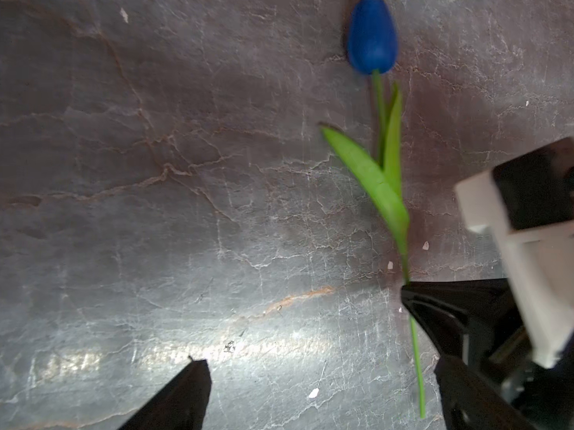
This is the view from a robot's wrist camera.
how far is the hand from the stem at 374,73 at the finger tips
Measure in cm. 19.2 cm
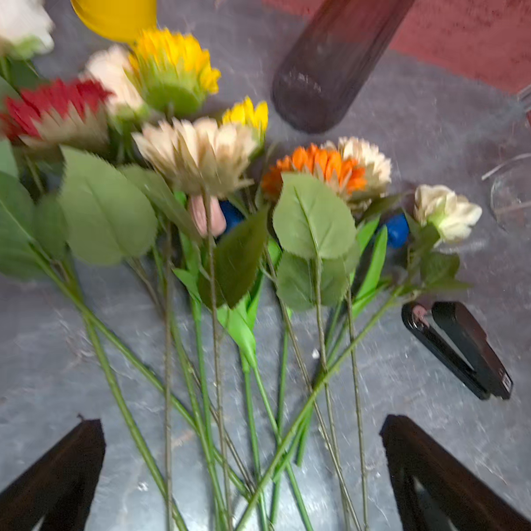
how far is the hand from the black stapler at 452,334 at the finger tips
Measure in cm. 33.8 cm
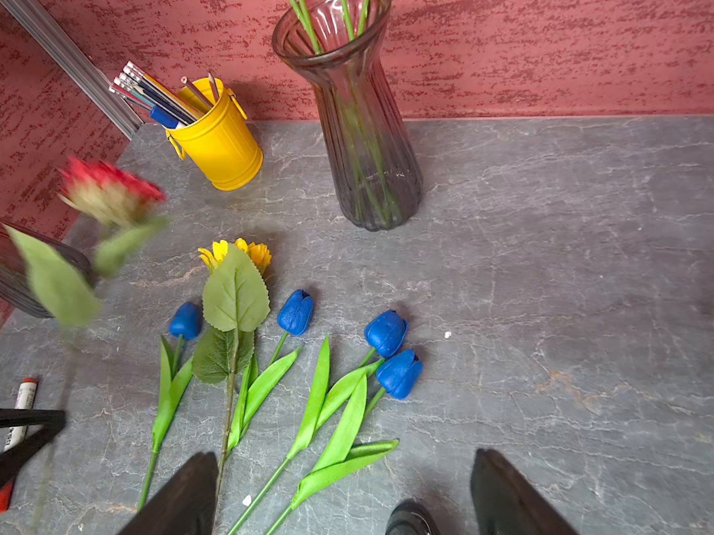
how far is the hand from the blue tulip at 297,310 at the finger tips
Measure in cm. 28.6 cm
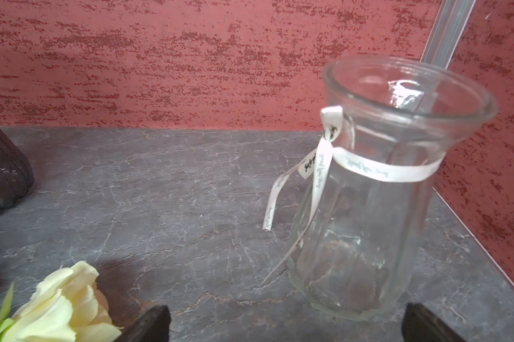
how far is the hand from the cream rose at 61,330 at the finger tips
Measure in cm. 14.7 cm
